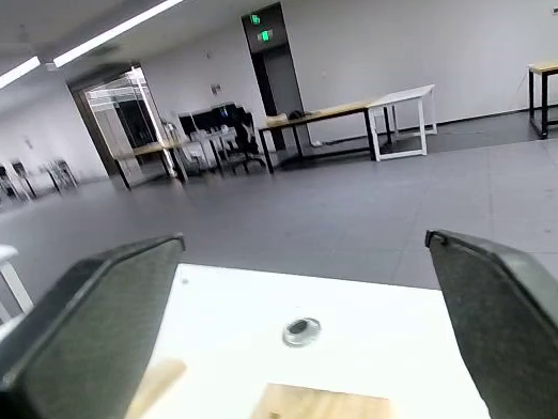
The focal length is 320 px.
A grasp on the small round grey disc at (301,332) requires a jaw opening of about 4.6 centimeters.
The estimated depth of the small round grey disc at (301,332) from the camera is 39.4 centimeters.
